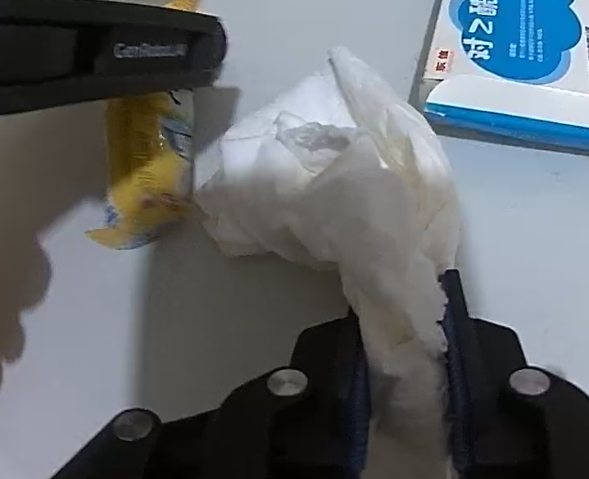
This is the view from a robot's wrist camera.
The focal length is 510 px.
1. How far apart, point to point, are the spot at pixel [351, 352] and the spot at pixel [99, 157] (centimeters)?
13.0
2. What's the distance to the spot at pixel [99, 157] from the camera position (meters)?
0.179
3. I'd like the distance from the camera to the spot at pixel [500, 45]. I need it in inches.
5.5
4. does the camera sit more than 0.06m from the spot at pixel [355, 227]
Yes.
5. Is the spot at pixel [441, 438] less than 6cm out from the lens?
No.
